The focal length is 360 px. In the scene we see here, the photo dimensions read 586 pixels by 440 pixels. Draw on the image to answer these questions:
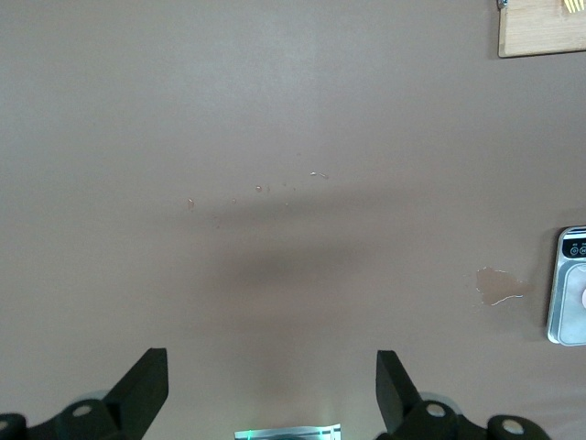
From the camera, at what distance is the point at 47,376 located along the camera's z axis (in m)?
0.60

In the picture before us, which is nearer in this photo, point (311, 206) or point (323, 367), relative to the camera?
point (311, 206)

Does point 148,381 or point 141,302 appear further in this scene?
point 141,302

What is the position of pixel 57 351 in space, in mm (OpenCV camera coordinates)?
(-399, 213, 588)

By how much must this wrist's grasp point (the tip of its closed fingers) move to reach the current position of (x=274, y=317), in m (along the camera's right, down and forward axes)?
(-0.025, 0.091, 0.419)

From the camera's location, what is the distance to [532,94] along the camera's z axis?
50.2 cm

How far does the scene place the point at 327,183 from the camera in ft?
1.73

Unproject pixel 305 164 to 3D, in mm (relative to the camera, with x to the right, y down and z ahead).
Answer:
(14, -87, 519)

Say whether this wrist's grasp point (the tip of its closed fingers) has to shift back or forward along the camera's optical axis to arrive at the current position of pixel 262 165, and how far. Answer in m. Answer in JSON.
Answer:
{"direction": "forward", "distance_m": 0.354}

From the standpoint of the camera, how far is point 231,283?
56.5 cm

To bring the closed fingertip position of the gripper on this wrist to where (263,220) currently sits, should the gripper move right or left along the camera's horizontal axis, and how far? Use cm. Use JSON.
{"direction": "left", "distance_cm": 3.9}

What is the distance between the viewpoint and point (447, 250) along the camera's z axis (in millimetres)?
562

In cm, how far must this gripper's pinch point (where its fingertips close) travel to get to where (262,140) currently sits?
39.1

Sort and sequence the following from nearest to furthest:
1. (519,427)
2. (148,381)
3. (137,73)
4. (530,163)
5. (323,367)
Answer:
(519,427) < (148,381) < (137,73) < (530,163) < (323,367)

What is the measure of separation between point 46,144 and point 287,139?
343mm

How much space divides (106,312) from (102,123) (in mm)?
297

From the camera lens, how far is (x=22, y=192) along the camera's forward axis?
0.52 meters

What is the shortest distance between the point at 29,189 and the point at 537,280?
0.80 metres

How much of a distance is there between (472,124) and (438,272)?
23.3 cm

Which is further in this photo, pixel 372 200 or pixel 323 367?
pixel 323 367

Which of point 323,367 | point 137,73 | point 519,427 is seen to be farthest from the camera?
point 323,367

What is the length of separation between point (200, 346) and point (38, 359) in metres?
0.27

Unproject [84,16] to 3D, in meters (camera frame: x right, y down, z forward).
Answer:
(-0.276, -0.272, 0.460)

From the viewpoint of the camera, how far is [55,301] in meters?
0.56

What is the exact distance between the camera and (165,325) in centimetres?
58.1

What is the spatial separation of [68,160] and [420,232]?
535 millimetres

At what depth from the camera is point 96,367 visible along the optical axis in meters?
0.60
